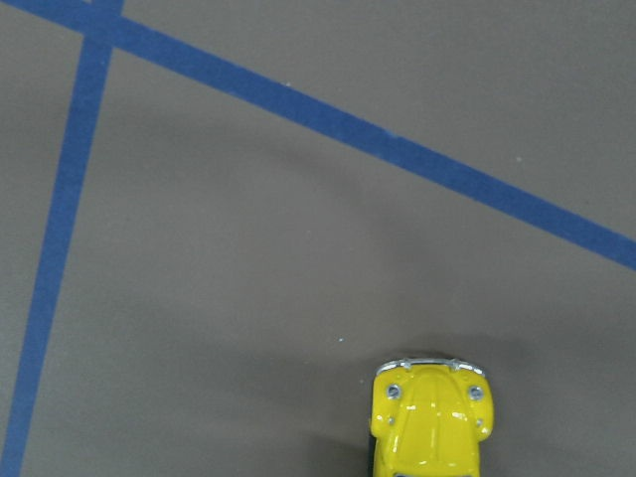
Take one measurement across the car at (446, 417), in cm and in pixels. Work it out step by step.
Physical span ~ 4.7 cm
Opposite edges: (371, 417), (493, 417)
Apparent span = 493 - 371 = 122 px
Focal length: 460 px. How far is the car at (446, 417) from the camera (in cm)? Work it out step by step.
Distance from the camera = focal length * physical span / apparent span = 460 * 4.7 / 122 = 17.7 cm
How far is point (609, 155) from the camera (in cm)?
16.0
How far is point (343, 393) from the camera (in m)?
0.202
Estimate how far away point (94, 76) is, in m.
0.156
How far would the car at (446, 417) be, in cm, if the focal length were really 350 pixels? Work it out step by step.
Distance from the camera = focal length * physical span / apparent span = 350 * 4.7 / 122 = 13.5 cm
